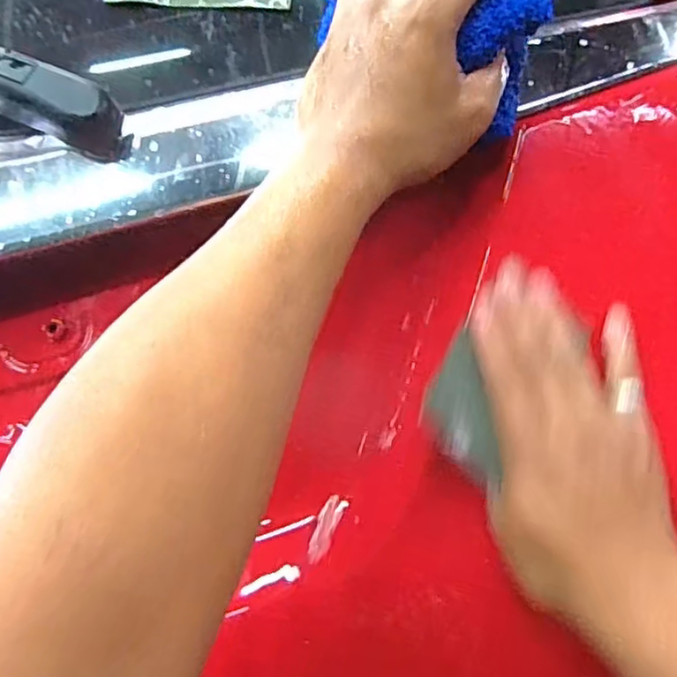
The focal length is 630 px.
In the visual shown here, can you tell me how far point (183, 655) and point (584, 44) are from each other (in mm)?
395

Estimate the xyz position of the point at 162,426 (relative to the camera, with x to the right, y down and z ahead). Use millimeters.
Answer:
(-56, 27, 212)

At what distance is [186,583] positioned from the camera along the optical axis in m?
0.21

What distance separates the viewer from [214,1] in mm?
393

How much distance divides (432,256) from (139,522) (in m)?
0.26

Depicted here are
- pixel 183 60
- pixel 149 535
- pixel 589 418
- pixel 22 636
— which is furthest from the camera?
pixel 183 60

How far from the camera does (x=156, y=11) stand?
39.7 cm

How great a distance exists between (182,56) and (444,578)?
36.6cm

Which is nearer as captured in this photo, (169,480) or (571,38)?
(169,480)

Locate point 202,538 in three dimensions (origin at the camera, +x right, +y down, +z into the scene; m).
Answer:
(-0.044, 0.065, 0.218)

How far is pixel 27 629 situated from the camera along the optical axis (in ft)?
0.58

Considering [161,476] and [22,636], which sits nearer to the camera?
[22,636]

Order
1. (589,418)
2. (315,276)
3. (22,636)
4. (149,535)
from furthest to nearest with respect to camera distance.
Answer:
(589,418)
(315,276)
(149,535)
(22,636)

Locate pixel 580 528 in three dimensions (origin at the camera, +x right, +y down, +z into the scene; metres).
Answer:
(0.122, 0.093, 0.316)

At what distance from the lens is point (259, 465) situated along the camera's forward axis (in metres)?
0.24

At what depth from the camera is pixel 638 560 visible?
1.020ft

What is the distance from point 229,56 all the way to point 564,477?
30.9cm

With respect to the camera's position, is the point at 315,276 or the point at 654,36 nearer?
the point at 315,276

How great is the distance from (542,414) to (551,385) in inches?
0.70

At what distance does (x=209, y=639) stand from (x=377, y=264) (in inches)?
9.46

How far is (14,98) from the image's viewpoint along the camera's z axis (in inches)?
13.42

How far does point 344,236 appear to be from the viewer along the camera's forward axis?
0.956 ft

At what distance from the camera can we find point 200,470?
0.714 feet
